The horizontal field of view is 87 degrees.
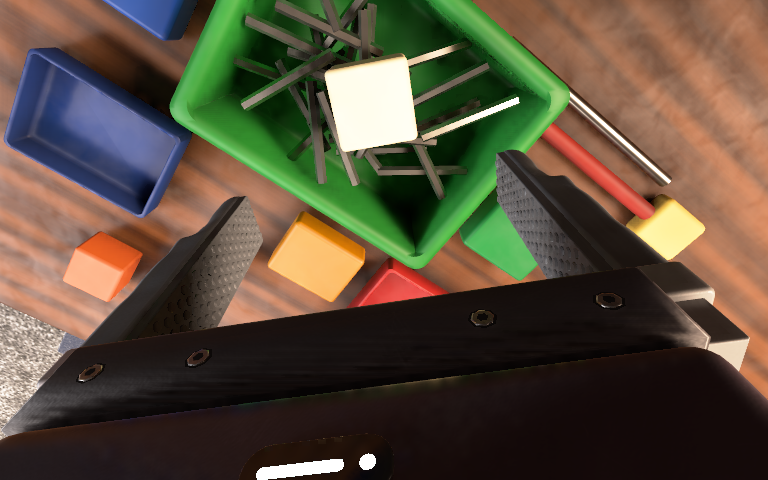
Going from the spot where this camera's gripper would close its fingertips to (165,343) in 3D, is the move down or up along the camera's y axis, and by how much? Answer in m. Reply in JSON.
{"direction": "down", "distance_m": 0.039}

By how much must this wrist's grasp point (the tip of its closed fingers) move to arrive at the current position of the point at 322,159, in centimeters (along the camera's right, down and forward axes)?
(-5.2, -5.6, 19.1)

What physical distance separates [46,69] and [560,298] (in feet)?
1.87

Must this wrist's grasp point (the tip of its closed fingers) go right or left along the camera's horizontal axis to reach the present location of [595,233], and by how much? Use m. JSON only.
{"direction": "right", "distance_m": 0.059}

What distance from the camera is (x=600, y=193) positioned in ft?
1.67

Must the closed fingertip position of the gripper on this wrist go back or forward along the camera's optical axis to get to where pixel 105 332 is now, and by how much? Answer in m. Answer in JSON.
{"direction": "back", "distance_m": 0.081}

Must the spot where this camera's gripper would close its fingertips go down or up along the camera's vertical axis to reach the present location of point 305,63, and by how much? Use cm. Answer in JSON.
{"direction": "up", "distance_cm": 12.8}

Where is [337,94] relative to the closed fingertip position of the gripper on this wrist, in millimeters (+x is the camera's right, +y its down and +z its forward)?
(-29, -87, 109)

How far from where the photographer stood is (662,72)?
44.5 centimetres

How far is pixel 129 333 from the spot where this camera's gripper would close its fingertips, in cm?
11.0

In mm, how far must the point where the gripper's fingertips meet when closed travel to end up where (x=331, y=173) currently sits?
269

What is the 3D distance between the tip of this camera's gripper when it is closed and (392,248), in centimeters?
22.6

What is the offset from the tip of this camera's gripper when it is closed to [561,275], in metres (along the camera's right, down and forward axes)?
(0.055, 0.029, -0.069)

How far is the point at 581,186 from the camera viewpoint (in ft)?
1.66

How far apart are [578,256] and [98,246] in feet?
1.89

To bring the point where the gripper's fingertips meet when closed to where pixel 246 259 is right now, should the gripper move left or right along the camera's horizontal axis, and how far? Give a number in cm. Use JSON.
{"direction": "left", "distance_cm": 5.3}

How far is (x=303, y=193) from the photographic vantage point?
382mm

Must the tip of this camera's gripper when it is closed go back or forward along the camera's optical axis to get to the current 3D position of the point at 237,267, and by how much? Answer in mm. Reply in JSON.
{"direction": "back", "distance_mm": 23}

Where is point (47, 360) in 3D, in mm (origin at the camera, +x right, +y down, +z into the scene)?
(-1298, 465, 1567)
